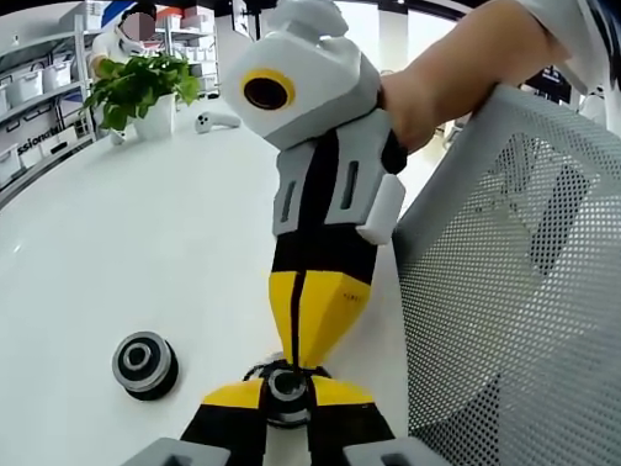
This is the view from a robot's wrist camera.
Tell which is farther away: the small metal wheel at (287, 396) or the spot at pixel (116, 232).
I think the spot at pixel (116, 232).
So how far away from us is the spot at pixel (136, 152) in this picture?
Roughly 0.550 m from the viewpoint.
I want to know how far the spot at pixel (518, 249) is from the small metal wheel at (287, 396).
Somewhere around 0.169 m.
